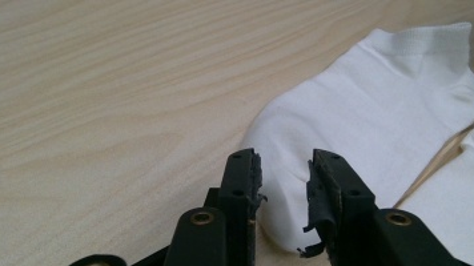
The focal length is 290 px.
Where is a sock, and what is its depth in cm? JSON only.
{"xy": [380, 109], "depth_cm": 16.8}
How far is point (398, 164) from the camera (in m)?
0.153
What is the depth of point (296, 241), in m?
0.109
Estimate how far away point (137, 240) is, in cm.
11.5
